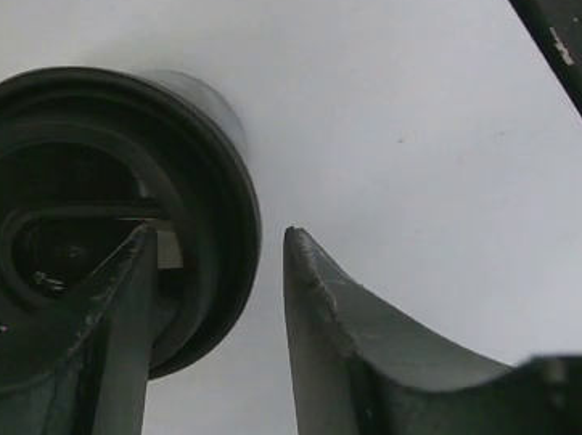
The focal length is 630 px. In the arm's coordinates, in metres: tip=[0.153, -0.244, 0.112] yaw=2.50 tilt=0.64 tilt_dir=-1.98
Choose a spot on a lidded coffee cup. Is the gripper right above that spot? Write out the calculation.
Lidded coffee cup: pixel (94, 209)
Spot straight below the gripper: (219, 248)
Error right in the picture ≈ -0.029 m
Error up in the picture ≈ 0.010 m
Picture right, in the arm's axes = (cos(yaw), sin(yaw)) = (cos(2.50), sin(2.50)) = (-0.801, 0.598)
Picture up, in the arm's axes = (-sin(yaw), cos(yaw)) = (-0.598, -0.801)
Move = error right × picture right + error up × picture up = -0.029 × (-0.801, 0.598) + 0.010 × (-0.598, -0.801) = (0.017, -0.025) m
Target = tip + move = (0.153, -0.244) + (0.017, -0.025) = (0.170, -0.269) m
Distance to move = √(0.017² + (-0.025)²) = 0.030 m
Lined up (within 0.02 m)? 0.030 ≥ 0.02, so no
